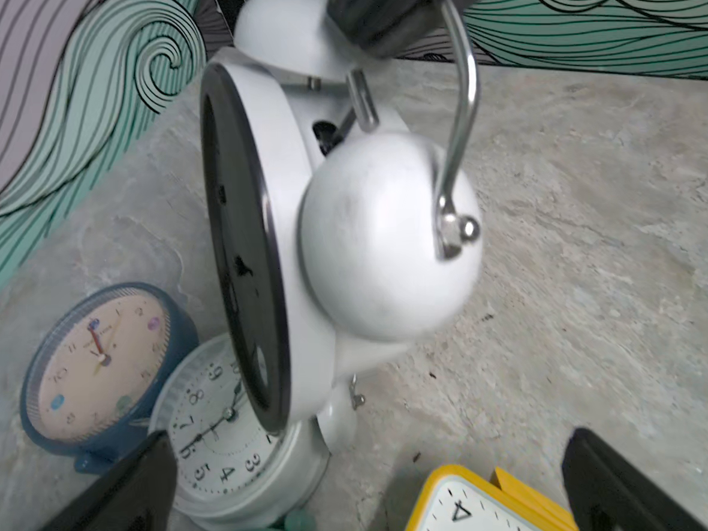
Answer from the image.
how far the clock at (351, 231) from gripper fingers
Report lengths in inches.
2
